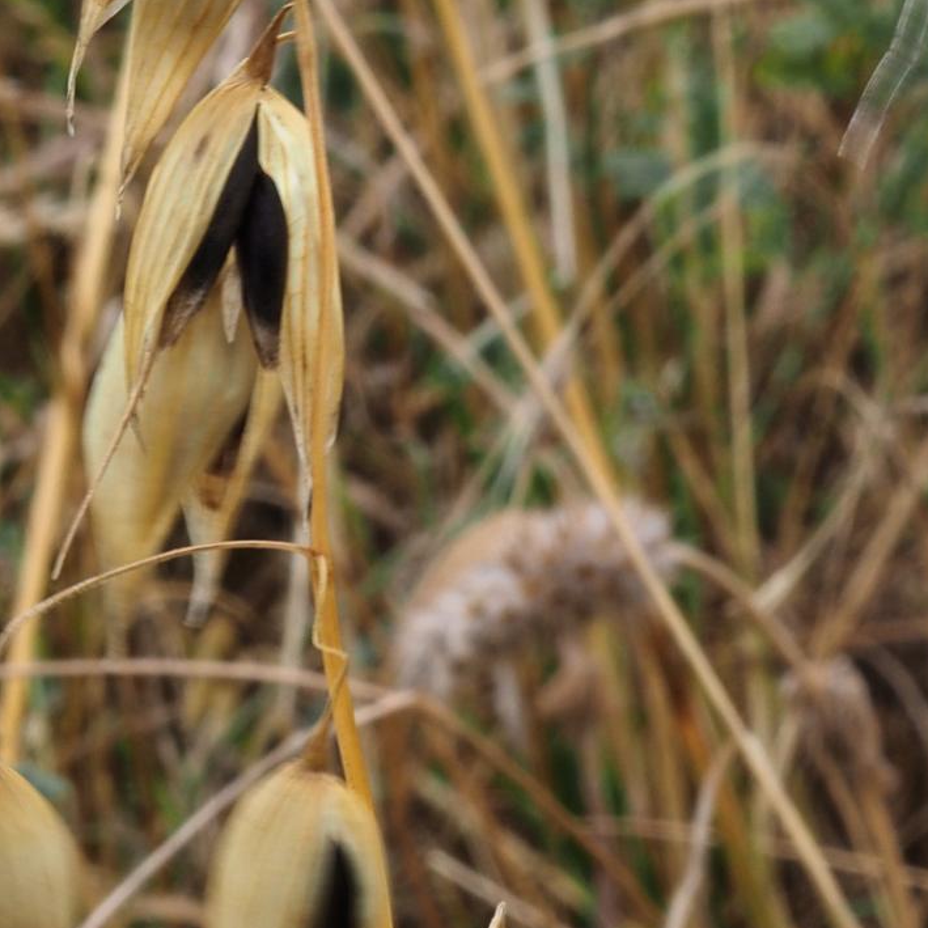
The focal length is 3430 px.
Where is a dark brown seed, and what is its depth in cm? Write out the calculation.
Position in the image: (214, 242)
Edge pixels: (162, 348), (255, 118)
Apparent span = √((255 − 162)² + (348 − 118)²) = 248 px
Real span ≈ 1.2 cm
Distance = focal length × real span / apparent span = 3430 × 1.2 / 248 = 16.6 cm
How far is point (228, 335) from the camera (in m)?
0.18
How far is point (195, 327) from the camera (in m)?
0.17
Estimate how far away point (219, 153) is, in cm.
16.8
